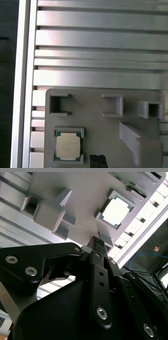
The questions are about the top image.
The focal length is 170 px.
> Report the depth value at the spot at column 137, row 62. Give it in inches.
12.8 inches or so.
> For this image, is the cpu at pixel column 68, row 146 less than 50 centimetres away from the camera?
yes
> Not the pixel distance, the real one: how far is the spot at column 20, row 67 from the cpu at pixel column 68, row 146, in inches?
It comes to 6.9 inches.
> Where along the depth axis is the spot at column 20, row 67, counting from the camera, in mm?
The camera is 331 millimetres from the spot at column 20, row 67.
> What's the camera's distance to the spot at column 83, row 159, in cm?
Depth: 29.7 centimetres.
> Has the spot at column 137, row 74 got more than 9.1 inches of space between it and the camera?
yes
